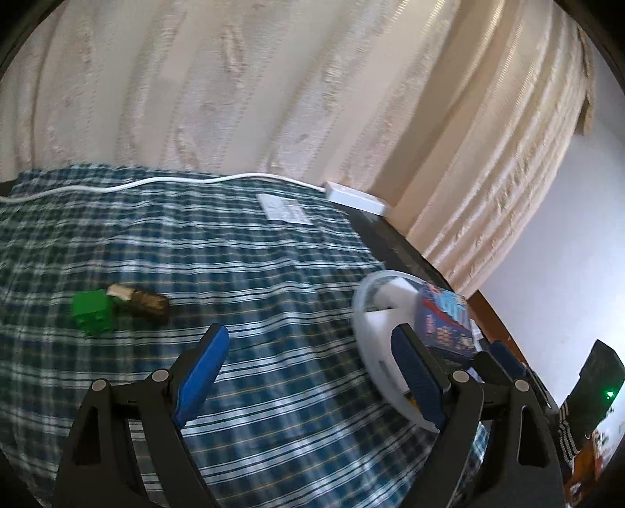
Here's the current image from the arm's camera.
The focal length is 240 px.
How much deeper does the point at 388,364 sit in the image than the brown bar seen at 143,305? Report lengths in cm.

3.1 cm

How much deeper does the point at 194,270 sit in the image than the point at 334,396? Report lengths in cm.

4.2 cm

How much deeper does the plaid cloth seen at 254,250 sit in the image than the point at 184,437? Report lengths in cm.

17.3 cm

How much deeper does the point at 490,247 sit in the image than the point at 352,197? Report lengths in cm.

53.1 cm

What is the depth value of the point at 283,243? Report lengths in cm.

31.7 cm

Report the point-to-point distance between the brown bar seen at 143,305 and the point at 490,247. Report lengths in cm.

144.0 cm

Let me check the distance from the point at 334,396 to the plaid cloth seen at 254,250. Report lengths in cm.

18.8 cm

